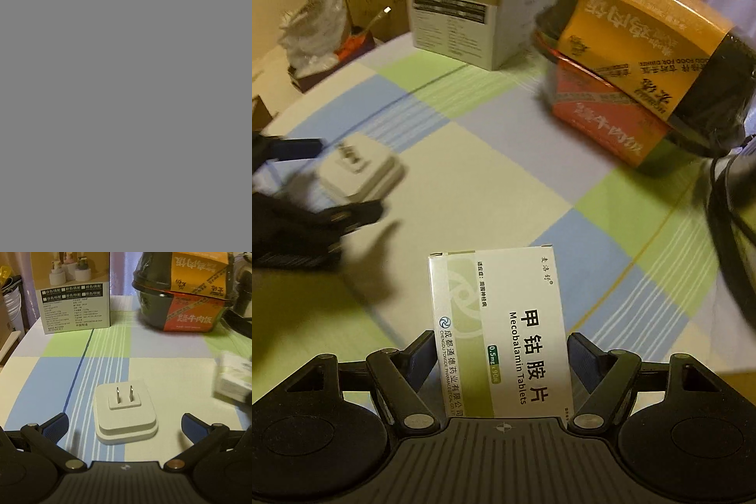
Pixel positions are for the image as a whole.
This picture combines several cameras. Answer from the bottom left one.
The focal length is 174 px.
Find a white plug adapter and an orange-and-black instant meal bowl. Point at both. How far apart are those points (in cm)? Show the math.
White plug adapter: pixel (125, 411), depth ≈ 16.1 cm
Orange-and-black instant meal bowl: pixel (182, 287), depth ≈ 23.8 cm
Difference in the image plane ≈ 19.2 cm
Depth difference = 23.8 − 16.1 = 7.7 cm
Straight-line distance = √(difference in the image plane² + depth difference²) = √(19.2² + 7.7²) = 20.7 cm
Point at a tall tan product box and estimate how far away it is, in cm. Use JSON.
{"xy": [73, 287], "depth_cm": 25.7}
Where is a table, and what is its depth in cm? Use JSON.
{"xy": [40, 387], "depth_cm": 21.5}
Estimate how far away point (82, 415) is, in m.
0.19
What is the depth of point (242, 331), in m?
0.33
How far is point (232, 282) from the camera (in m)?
0.24
